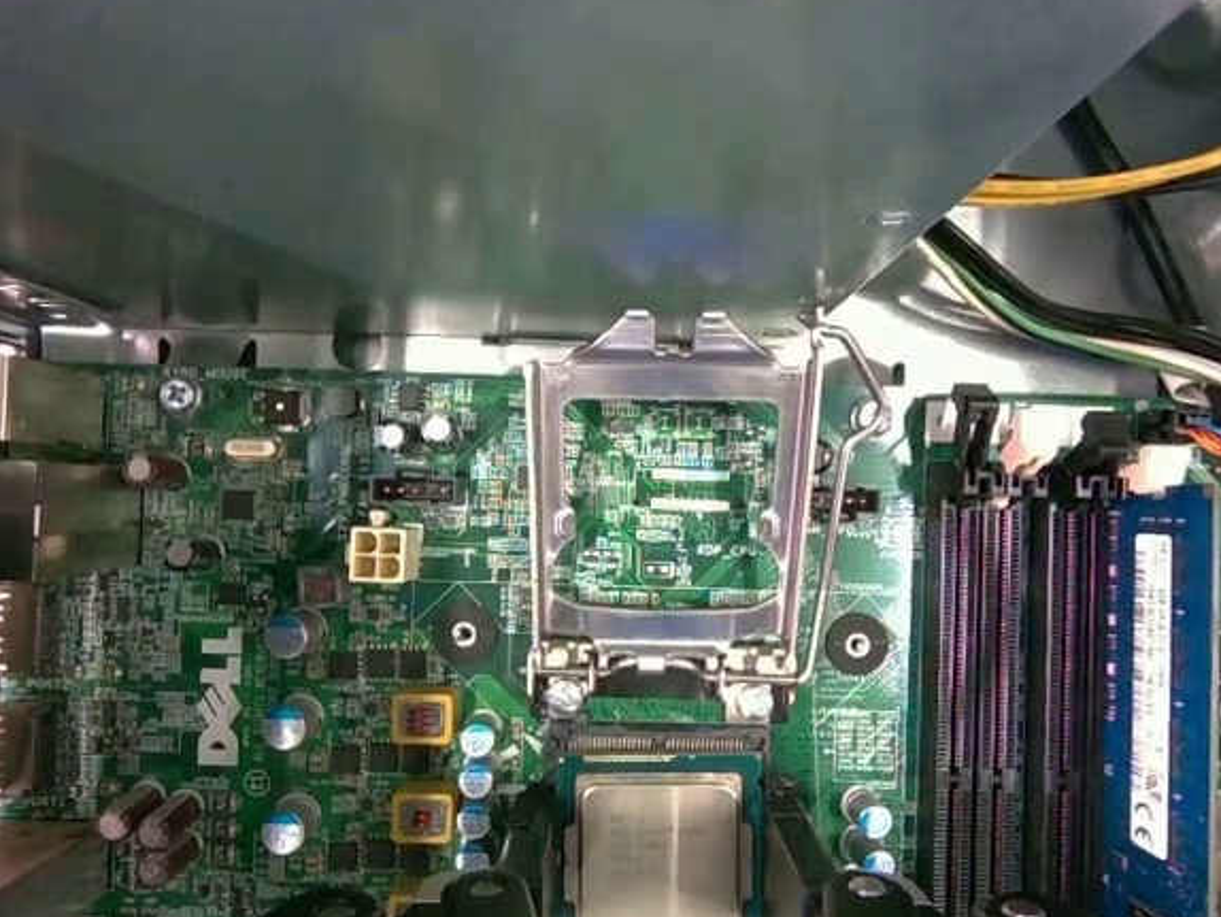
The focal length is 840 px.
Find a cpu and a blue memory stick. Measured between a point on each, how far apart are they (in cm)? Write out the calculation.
Cpu: at (662, 858), depth ≈ 15.0 cm
Blue memory stick: at (1164, 696), depth ≈ 13.8 cm
Offset across the image ≈ 8.9 cm
Depth offset = 15.0 − 13.8 = 1.2 cm
Distance = √(offset across the image² + depth offset²) = √(8.9² + 1.2²) = 9.0 cm
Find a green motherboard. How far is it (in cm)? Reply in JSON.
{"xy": [311, 611], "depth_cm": 16.0}
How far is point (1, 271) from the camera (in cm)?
12.6
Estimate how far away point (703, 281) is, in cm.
12.3
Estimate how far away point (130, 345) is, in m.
0.168
